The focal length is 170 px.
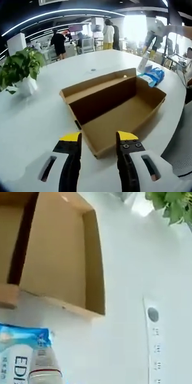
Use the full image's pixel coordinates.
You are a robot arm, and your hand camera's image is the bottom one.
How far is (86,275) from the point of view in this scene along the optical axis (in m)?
0.365

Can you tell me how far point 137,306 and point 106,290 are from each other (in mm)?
91

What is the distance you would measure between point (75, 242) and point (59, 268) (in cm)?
10.3

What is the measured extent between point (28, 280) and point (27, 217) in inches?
9.36

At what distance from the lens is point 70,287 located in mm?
317

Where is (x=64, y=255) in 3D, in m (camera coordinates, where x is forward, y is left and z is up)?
(0.324, 0.058, 0.063)

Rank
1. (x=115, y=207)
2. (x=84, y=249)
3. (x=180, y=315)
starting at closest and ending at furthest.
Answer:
(x=84, y=249) → (x=180, y=315) → (x=115, y=207)

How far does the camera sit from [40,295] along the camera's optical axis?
219mm

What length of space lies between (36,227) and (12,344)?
0.197 meters

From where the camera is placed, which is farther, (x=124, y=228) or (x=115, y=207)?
(x=115, y=207)

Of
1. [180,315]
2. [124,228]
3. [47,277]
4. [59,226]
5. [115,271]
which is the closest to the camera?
[47,277]

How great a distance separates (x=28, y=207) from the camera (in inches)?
15.19

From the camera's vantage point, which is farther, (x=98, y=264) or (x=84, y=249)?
(x=84, y=249)

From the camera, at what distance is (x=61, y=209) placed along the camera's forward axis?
0.369 m

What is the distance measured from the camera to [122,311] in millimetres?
382

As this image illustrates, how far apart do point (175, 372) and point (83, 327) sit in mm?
298

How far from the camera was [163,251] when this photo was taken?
0.601 m

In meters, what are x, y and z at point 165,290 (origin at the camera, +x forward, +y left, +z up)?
(0.502, -0.217, 0.000)

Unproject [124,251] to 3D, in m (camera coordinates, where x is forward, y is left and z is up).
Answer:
(0.484, -0.086, 0.104)

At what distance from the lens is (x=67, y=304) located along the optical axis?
0.256 meters

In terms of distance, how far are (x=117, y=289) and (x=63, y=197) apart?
26.4cm

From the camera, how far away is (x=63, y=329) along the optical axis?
0.300 m

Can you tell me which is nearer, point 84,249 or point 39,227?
point 39,227
